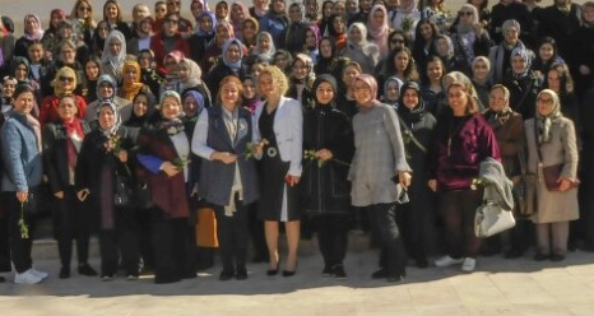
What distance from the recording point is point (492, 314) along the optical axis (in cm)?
630

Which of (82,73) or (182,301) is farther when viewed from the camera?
(82,73)

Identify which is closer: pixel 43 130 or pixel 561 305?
pixel 561 305

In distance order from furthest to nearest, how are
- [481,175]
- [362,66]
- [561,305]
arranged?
[362,66]
[481,175]
[561,305]

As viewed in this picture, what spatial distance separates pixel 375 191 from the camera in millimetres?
7595

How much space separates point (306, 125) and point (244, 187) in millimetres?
835

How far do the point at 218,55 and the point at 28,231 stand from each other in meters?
3.16

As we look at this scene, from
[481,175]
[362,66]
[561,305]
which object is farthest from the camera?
[362,66]

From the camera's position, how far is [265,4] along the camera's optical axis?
1104 centimetres

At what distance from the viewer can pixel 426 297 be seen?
6.93 m

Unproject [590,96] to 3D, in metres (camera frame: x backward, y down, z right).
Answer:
(-8.33, -0.62, 2.97)

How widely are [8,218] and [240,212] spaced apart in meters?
2.28

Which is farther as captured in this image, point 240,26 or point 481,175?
point 240,26

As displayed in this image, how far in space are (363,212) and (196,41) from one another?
10.7 feet

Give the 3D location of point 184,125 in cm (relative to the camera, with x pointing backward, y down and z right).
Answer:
(-808, -32, -109)

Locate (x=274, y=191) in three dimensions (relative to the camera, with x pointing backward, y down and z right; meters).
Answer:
(-7.83, 0.32, -0.21)

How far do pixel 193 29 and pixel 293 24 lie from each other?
4.79 ft

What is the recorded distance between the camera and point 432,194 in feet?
26.8

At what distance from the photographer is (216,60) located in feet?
32.3

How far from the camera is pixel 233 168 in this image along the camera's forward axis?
7799 millimetres

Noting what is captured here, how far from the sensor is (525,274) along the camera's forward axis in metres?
7.63

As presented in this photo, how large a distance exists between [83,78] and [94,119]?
1201mm

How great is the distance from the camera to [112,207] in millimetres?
8007
